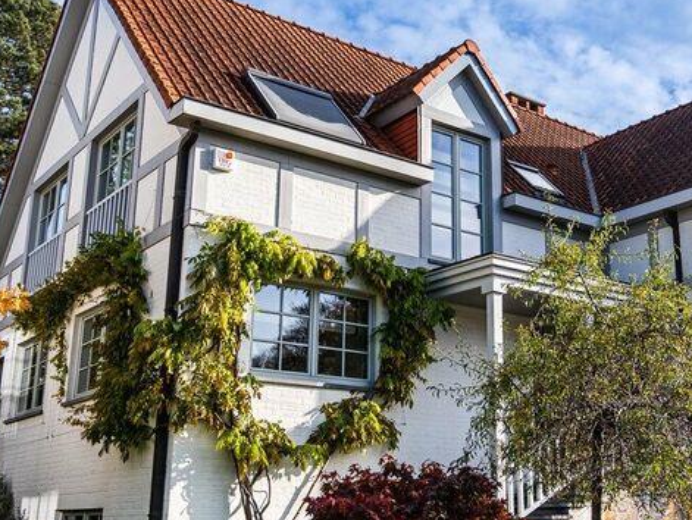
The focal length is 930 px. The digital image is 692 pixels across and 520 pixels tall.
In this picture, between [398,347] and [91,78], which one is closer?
[398,347]

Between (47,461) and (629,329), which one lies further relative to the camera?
(47,461)

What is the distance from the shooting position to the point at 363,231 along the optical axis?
13.7 meters

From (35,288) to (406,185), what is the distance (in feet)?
22.9

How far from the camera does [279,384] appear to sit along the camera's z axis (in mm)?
12324

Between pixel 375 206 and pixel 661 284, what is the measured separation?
5.33 m

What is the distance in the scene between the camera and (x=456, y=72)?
15231mm

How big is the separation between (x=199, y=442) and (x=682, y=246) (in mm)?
9013

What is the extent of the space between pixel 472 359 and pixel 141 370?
4.61m

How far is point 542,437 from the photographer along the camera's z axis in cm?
944

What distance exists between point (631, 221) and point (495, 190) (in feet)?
9.62

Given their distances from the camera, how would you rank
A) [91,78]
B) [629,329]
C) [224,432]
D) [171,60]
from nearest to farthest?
[629,329] < [224,432] < [171,60] < [91,78]

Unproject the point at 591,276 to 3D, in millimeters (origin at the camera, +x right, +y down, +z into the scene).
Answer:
(2689, 185, 9911)

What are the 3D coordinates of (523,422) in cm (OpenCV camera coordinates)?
(187, 171, 956)

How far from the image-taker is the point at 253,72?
14.4 metres

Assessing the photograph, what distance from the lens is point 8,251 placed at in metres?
19.9

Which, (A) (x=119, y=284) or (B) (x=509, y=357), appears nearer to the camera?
(B) (x=509, y=357)

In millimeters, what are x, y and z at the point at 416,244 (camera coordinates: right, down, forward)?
(1100, -234, 14213)

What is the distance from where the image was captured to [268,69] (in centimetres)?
1504

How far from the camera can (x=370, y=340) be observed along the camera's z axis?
43.5ft

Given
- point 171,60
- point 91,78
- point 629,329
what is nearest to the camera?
point 629,329

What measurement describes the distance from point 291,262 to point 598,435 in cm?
484

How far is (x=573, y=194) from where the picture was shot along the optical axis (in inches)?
685
